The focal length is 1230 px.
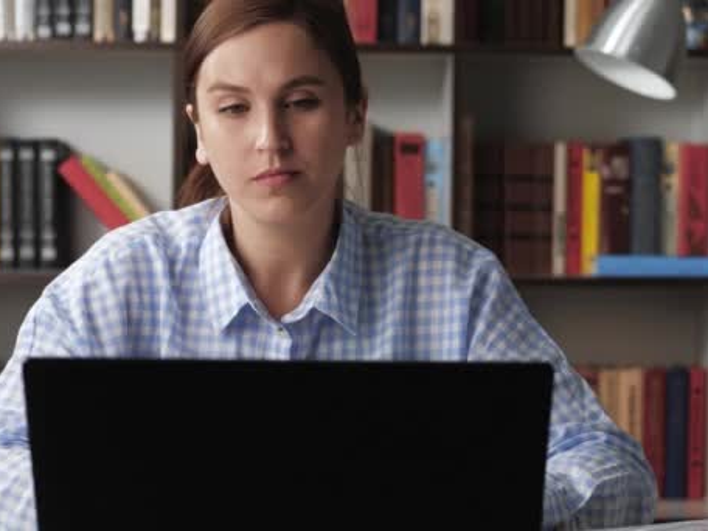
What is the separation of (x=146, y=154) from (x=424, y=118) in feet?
2.27

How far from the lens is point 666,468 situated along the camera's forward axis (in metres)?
2.97

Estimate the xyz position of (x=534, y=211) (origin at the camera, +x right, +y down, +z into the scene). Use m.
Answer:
(0.42, -0.13, 2.90)

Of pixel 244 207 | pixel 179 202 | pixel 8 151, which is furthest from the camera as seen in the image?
pixel 8 151

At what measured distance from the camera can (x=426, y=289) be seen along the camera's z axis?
1.47 m

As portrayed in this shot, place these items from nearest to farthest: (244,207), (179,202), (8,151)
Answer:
(244,207) < (179,202) < (8,151)

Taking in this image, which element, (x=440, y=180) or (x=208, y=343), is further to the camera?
(x=440, y=180)

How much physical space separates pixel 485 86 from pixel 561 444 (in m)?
1.86

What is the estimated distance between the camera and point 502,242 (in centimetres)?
291

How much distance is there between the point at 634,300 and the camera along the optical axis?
3.14 m

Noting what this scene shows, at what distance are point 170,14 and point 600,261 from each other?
1.15 metres

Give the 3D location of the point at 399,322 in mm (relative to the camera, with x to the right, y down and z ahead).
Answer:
(54, 66, 1445)

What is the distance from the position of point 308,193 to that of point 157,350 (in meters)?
0.28

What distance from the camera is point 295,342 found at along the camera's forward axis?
1421 millimetres

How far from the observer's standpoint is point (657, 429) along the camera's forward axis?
116 inches

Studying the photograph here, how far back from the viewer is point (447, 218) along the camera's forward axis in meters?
2.84

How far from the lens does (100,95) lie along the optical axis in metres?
3.00

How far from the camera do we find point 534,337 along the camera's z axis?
1.44 metres

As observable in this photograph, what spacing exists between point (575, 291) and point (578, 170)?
0.36 m

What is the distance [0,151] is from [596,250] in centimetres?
141

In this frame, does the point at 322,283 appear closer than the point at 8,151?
Yes

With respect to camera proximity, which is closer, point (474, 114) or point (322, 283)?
point (322, 283)

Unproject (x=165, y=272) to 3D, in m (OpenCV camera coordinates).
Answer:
(-0.22, 0.01, 1.42)
